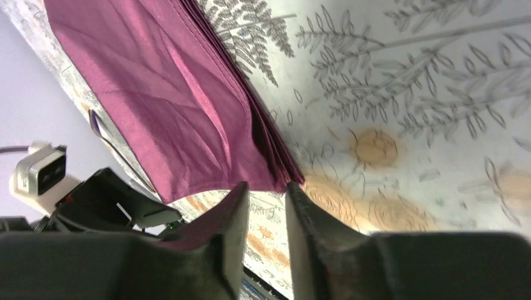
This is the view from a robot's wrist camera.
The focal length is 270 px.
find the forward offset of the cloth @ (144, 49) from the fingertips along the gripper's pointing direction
Ignoring sideways offset, the cloth @ (144, 49) is ahead of the fingertips along the gripper's pointing direction by 3.7 in.
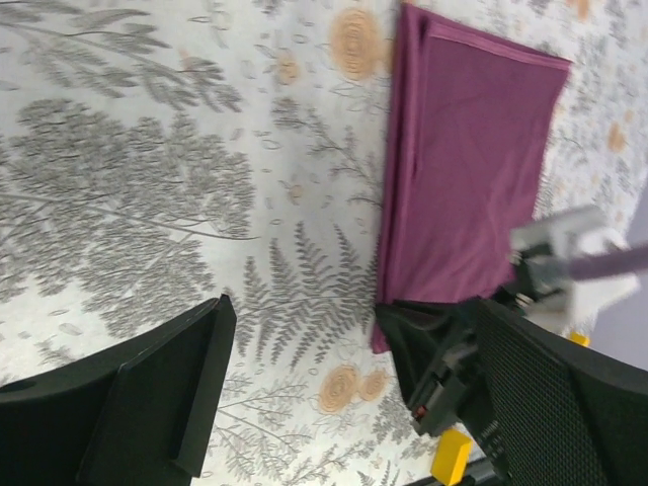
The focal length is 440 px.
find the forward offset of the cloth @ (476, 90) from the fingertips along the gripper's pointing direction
Ignoring sideways offset, the cloth @ (476, 90) is ahead of the fingertips along the gripper's pointing direction by 9.4 in.
